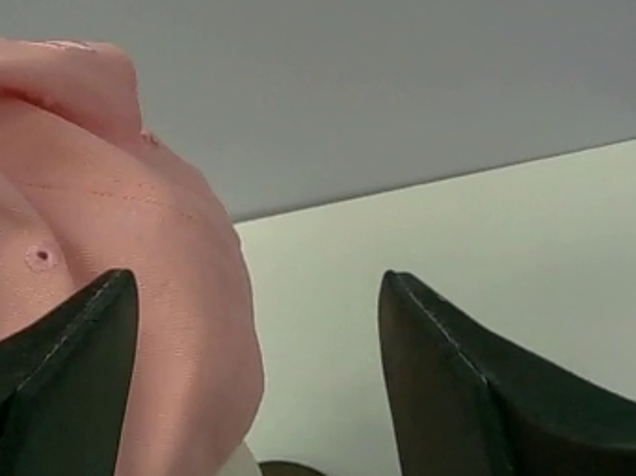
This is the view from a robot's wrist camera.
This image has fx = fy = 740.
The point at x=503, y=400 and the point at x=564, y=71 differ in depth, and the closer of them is the point at x=503, y=400.
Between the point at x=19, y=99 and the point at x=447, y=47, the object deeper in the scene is the point at x=447, y=47.
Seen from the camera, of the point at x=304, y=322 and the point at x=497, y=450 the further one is the point at x=304, y=322.
